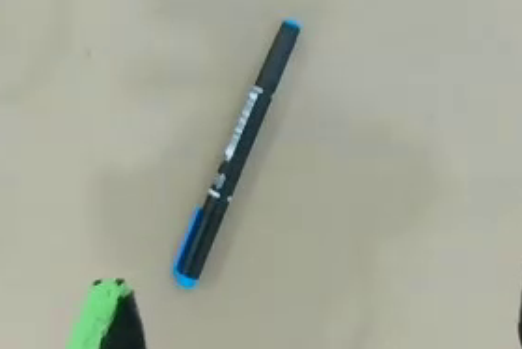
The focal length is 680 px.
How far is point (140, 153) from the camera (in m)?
0.303
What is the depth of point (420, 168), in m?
0.325
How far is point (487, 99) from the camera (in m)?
0.329
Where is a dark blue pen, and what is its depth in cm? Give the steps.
Pixel: (204, 224)
Edges: (180, 285), (289, 19)
Apparent size = √((289 - 180)² + (285 - 19)²) = 287 px
Actual size ≈ 13.1 cm
Depth = focal length × actual size / apparent size = 680 × 13.1 / 287 = 31.0 cm
